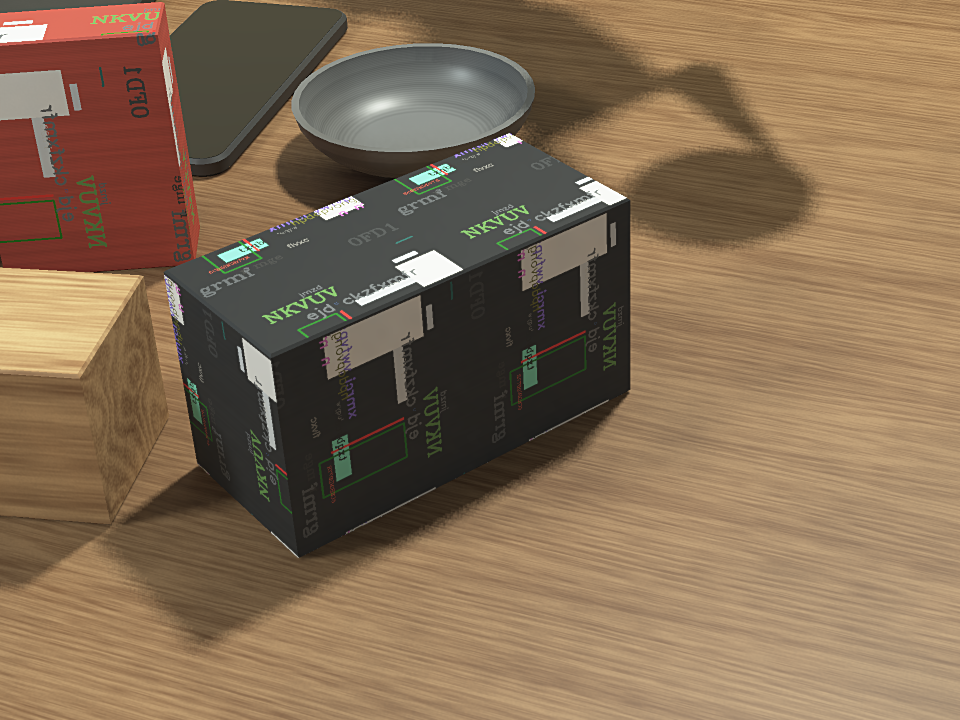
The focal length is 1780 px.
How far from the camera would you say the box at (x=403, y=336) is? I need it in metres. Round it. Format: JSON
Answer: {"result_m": 0.51}
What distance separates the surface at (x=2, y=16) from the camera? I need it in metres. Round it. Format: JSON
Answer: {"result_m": 0.63}
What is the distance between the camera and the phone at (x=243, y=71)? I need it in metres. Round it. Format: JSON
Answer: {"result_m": 0.78}
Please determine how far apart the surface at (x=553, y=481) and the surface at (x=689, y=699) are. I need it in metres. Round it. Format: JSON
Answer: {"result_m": 0.10}
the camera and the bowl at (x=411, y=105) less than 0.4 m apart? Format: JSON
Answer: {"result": false}
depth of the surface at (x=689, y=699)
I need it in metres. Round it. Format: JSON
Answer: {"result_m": 0.47}
